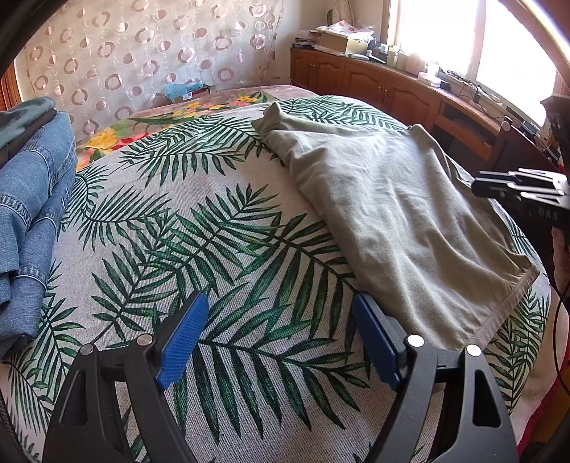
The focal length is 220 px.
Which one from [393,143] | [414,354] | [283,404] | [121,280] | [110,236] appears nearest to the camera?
[414,354]

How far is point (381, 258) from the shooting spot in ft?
0.369

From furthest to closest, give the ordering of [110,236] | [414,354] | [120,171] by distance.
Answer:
[120,171] → [110,236] → [414,354]

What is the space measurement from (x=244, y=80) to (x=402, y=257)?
6.584 ft

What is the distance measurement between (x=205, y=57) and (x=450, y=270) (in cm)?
200.3

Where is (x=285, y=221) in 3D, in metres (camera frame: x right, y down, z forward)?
(0.001, -0.007, 0.152)

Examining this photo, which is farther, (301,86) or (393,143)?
(301,86)

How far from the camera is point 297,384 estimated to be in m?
0.088

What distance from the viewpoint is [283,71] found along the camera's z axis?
1.676 metres

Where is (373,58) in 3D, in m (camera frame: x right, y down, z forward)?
(0.639, -1.249, 1.165)

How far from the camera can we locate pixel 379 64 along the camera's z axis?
1.121m

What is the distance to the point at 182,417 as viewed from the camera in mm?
71

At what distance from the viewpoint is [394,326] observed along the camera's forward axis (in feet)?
0.254

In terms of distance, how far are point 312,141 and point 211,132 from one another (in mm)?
128

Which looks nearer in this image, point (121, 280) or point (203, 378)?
point (203, 378)

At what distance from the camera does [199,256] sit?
0.132 metres

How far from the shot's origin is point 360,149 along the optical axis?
0.587 ft

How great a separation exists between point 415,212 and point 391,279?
73 mm

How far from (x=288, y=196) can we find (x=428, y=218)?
0.360 ft

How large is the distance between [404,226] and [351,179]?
0.050 meters

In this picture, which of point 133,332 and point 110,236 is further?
point 110,236

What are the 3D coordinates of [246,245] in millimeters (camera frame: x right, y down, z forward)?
(-24, 9, 138)

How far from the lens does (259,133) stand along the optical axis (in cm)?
20.9
